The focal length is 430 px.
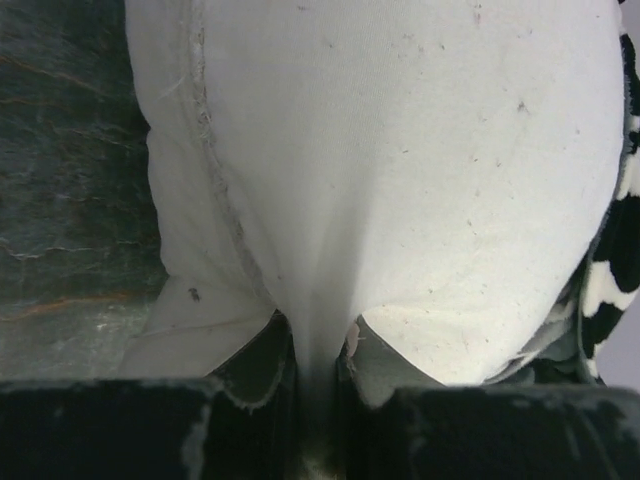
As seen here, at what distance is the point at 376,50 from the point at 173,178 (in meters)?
0.08

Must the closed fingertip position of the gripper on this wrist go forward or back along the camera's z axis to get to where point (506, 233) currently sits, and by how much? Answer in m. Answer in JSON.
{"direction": "forward", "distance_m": 0.046}

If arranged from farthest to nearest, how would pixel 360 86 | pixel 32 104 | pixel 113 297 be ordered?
1. pixel 113 297
2. pixel 32 104
3. pixel 360 86

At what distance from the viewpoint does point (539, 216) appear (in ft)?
0.69

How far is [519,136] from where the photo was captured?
184 mm

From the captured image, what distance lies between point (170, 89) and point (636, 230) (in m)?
0.33

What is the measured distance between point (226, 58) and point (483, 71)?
3.84 inches

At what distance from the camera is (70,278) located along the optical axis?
0.714 ft

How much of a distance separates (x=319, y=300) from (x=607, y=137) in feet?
0.70

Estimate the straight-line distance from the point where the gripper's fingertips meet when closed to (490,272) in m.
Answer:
0.09

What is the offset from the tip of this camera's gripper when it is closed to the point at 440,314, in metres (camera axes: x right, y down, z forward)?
(0.050, 0.011, 0.027)

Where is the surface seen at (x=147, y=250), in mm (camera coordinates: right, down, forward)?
(-98, 6, 247)

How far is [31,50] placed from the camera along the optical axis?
0.558 ft

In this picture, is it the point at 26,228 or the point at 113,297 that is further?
the point at 113,297

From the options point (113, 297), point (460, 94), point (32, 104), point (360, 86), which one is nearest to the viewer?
point (360, 86)

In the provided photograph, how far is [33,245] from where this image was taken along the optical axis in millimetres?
197

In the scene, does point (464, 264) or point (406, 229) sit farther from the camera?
point (464, 264)

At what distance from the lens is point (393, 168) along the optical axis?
0.14 meters

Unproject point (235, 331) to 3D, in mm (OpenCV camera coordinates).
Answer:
(-25, 27, 127)

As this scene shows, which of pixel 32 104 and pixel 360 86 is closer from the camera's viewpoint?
pixel 360 86

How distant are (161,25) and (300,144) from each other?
2.30 inches

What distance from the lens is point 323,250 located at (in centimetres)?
12.1

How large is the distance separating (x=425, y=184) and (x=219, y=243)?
7.4 centimetres

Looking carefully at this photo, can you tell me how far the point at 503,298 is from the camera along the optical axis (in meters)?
0.21

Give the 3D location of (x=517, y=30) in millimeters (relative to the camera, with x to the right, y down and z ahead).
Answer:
(78, -82, 168)

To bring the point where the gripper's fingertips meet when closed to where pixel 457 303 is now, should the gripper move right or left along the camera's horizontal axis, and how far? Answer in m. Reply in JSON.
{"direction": "right", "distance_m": 0.059}

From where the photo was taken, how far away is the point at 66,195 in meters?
0.20
